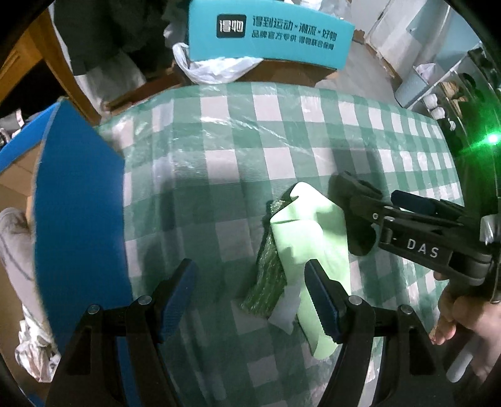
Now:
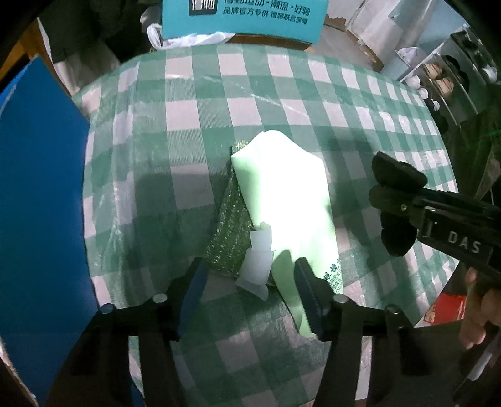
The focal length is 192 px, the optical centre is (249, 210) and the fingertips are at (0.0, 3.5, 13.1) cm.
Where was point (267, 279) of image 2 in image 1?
[293, 318]
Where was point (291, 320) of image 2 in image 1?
[308, 347]
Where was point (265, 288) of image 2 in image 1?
[291, 325]
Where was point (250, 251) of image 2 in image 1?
[281, 296]
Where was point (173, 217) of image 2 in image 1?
[219, 267]
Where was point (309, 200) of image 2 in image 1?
[332, 248]
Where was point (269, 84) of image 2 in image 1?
[302, 131]
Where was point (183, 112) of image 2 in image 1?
[222, 163]
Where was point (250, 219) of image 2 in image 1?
[283, 272]
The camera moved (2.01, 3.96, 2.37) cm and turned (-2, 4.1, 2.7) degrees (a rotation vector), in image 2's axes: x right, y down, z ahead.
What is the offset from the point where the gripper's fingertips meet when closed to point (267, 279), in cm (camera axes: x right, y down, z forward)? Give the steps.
Match in image 1: (293, 318)
Lens distortion: too large to triangulate
Depth ≈ 12.6 cm
Right of the camera ≈ 1.3 cm
Down from the camera ≈ 4.7 cm
Offset = (right, down, depth) - fingertips = (1.3, 4.7, 12.6) - (0.0, 3.5, 13.1) = (1.3, 1.2, -0.5) cm
Would closing now pinch that exact spot? maybe
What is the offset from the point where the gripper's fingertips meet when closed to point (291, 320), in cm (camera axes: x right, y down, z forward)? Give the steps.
Match in image 1: (308, 347)
Lens distortion: too large to triangulate
Depth ≈ 14.1 cm
Right of the camera ≈ 3.6 cm
Down from the camera ≈ 9.3 cm
Offset = (right, down, depth) - fingertips = (3.6, 9.3, 14.1) - (0.0, 3.5, 13.1) = (3.6, 5.8, 1.0) cm
Would closing now pinch that exact spot? no
